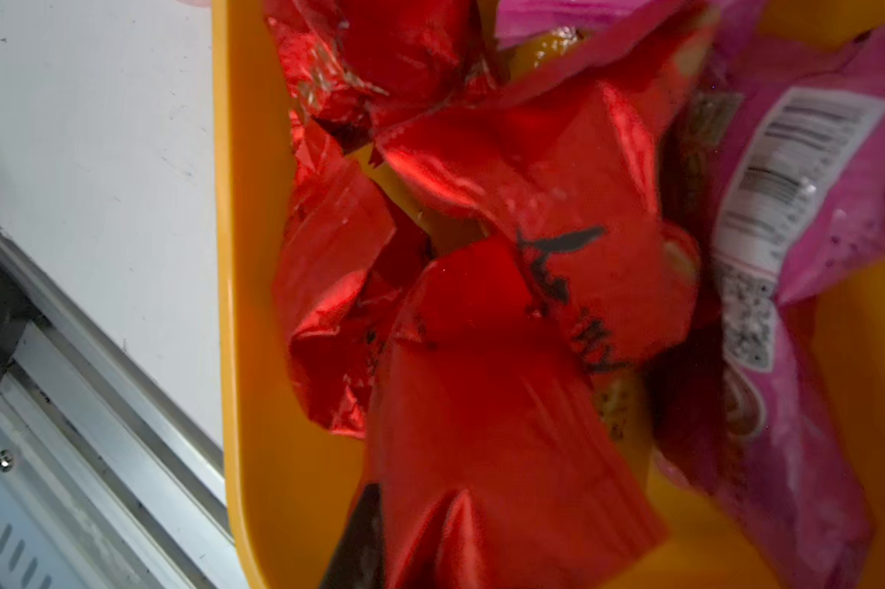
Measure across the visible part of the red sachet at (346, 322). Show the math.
True span: about 6.0 cm
Edge pixels: (335, 432), (363, 173)
Span in pixels = sqrt((363 - 335)^2 + (432 - 173)^2) = 261 px
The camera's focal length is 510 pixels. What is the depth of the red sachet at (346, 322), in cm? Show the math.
Depth = focal length * true span / span in pixels = 510 * 6.0 / 261 = 11.7 cm
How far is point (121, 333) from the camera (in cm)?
23.3
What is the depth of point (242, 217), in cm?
13.1
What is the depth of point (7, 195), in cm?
25.8
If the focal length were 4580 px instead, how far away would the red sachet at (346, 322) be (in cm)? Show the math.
Depth = focal length * true span / span in pixels = 4580 * 6.0 / 261 = 105.3 cm
